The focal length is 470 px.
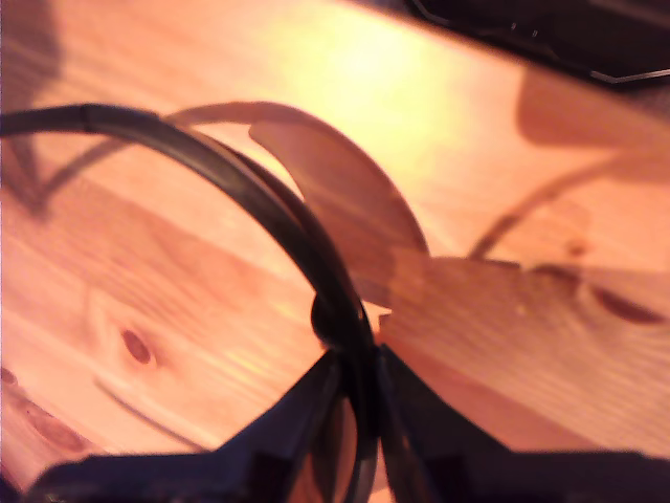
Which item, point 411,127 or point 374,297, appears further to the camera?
point 374,297

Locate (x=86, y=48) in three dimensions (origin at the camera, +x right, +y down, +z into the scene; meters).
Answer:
(-0.084, -0.068, 0.156)

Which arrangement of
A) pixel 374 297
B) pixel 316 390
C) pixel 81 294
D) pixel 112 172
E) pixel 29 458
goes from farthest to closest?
pixel 29 458, pixel 81 294, pixel 112 172, pixel 374 297, pixel 316 390

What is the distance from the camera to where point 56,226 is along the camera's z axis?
0.192 m

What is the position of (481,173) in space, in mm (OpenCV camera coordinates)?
(37, -22, 125)

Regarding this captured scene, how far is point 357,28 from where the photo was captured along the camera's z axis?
12.4cm

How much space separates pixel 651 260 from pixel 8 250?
0.241m

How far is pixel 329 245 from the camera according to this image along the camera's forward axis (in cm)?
11.1

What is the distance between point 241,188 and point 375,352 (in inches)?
2.14

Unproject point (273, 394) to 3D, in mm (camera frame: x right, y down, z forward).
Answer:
(-26, 53, 183)

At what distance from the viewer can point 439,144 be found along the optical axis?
12.7 cm

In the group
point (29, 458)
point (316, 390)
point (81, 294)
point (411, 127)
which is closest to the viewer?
point (316, 390)

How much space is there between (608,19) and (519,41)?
19 mm

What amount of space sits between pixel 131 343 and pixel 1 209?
0.259 ft

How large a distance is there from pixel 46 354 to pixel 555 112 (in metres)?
0.237

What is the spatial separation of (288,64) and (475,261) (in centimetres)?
7.7

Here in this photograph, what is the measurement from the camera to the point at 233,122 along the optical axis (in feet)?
0.480

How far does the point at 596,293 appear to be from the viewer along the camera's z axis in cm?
12.6

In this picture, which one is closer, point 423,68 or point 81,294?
point 423,68

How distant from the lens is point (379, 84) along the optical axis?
0.127 meters

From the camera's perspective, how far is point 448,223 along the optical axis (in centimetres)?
13.3

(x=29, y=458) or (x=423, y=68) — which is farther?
(x=29, y=458)

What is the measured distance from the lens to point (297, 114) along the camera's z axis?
13.8cm
